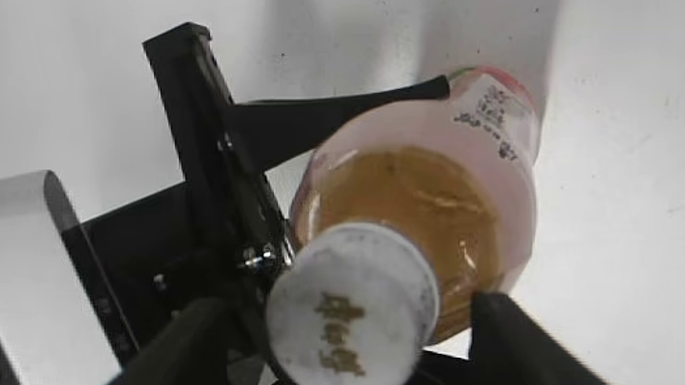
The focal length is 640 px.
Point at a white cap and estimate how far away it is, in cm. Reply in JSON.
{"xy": [354, 311], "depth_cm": 10.3}
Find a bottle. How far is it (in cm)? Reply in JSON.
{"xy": [414, 205], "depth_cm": 13.2}
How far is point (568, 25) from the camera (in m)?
0.283
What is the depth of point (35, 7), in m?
0.368
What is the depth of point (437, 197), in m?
0.132
